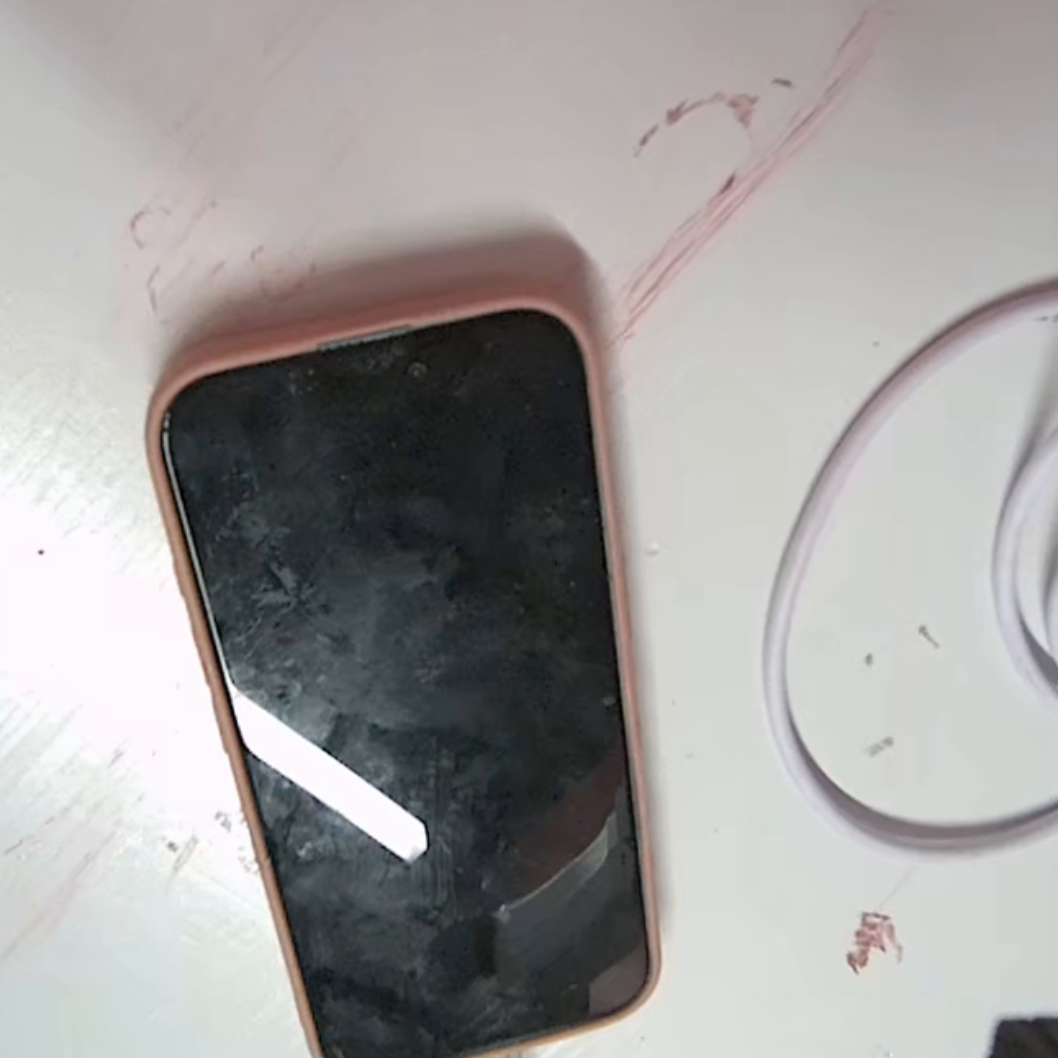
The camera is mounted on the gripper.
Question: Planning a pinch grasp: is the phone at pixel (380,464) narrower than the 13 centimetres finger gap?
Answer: Yes.

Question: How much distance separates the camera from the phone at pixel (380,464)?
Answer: Depth: 183 millimetres.

